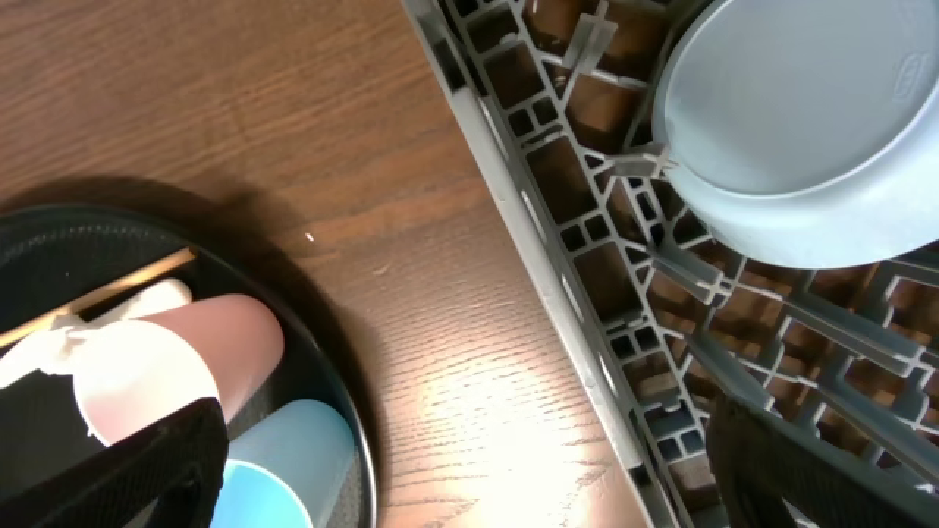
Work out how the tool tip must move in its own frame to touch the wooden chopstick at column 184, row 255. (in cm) Move the gripper 17.3 cm left, 4.6 cm down and 19.2 cm forward.
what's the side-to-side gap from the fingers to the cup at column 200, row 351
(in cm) Just about 12.2 cm left.
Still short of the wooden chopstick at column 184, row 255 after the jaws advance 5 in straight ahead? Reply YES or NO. YES
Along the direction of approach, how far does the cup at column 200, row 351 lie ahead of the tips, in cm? Approx. 10.8 cm.
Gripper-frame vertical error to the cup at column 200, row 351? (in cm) The TCP, moving up or down in the gripper's own frame to center on the cup at column 200, row 351, needs to go 5.6 cm down.
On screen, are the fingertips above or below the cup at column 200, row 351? In the image, the fingertips are below the cup at column 200, row 351.
